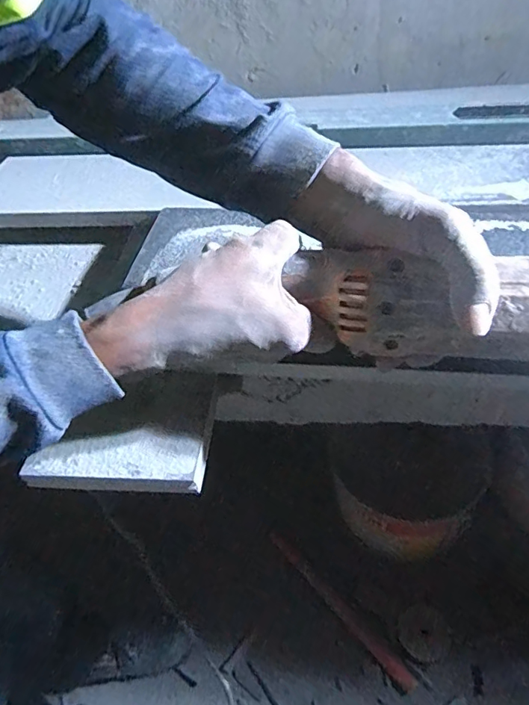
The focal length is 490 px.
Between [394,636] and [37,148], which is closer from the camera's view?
[37,148]

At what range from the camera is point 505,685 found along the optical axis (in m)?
0.830

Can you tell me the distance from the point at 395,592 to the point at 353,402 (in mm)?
658

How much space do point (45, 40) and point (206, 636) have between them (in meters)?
0.998

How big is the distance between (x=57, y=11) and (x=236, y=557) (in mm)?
998

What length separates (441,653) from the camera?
0.885 meters

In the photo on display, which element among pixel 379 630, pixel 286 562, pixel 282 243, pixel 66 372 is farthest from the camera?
pixel 286 562

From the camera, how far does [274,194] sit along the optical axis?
322 millimetres

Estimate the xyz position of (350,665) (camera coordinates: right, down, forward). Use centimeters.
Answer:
(15.9, 58.4, 90.8)

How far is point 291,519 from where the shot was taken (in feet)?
3.504

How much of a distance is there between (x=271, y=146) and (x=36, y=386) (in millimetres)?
198

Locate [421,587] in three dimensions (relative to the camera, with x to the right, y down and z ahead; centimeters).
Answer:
(30.4, 45.5, 94.4)

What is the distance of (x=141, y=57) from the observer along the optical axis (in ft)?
1.008

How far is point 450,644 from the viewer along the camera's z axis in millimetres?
888

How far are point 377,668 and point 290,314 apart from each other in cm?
87.4

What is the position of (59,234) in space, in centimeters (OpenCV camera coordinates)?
(-25.2, -14.4, 59.9)

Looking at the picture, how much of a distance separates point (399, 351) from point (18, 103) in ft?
2.473

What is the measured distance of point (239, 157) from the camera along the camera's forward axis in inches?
12.29

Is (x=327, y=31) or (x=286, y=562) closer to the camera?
(x=327, y=31)

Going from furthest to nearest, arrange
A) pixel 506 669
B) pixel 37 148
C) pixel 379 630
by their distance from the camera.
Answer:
pixel 379 630 → pixel 506 669 → pixel 37 148

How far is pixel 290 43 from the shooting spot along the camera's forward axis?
66.8 cm

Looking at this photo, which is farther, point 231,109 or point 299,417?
point 299,417

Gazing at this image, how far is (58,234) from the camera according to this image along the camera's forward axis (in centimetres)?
59.8
